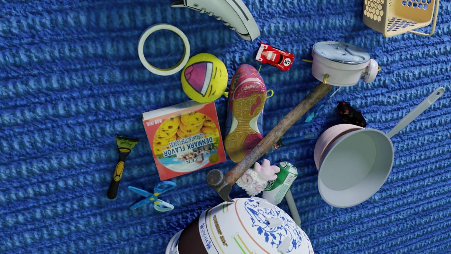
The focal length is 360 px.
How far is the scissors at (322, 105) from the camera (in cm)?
79.3
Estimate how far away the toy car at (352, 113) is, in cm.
85.9
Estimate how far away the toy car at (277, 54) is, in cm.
73.9
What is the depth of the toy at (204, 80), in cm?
68.5
